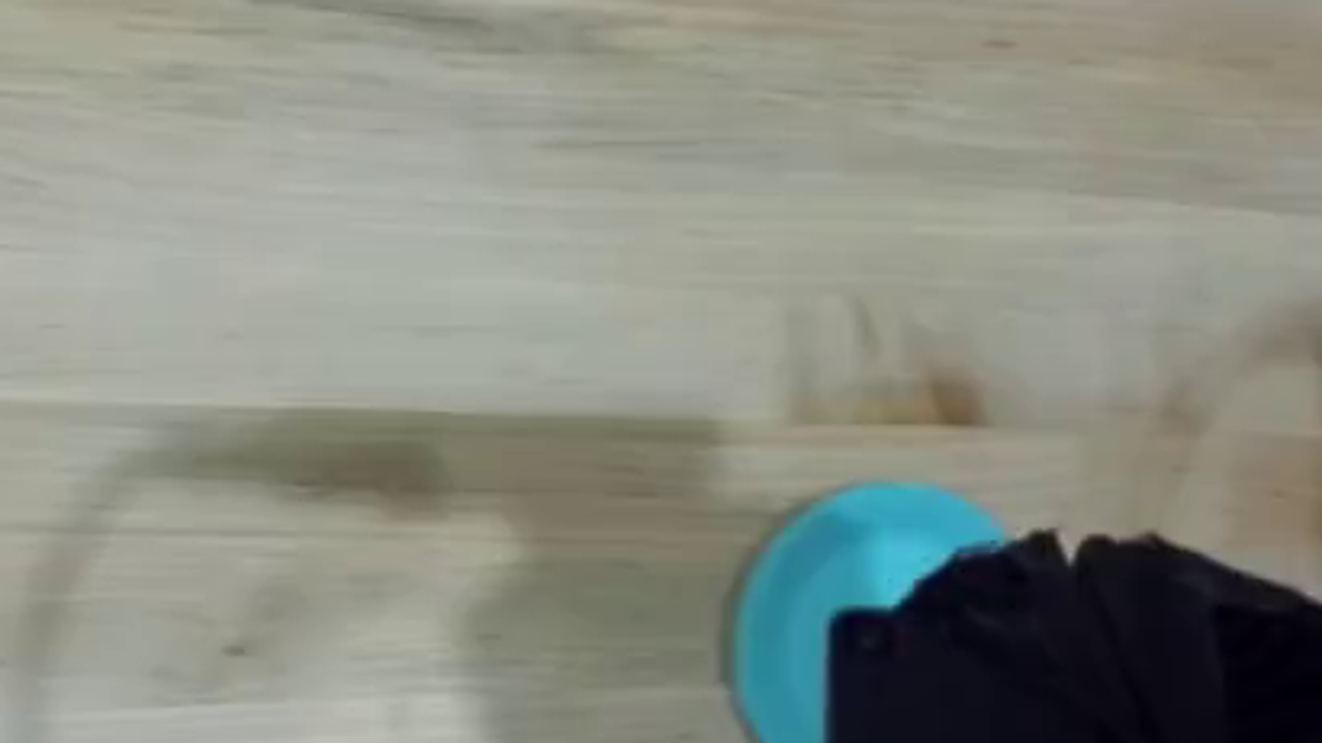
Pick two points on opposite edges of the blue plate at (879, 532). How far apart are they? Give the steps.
Real size ≈ 10.4 cm
Edges: (748, 726), (923, 487)
Size in pixels = √((923 − 748)² + (726 − 487)²) = 296 px
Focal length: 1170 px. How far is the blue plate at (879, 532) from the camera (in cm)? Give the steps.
Distance = focal length × real size ÷ size in pixels = 1170 × 10.4 ÷ 296 = 41.1 cm
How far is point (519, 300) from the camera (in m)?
0.391
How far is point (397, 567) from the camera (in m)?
0.376
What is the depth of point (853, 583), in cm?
41.4
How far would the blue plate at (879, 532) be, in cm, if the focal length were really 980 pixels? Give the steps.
Distance = focal length × real size ÷ size in pixels = 980 × 10.4 ÷ 296 = 34.4 cm
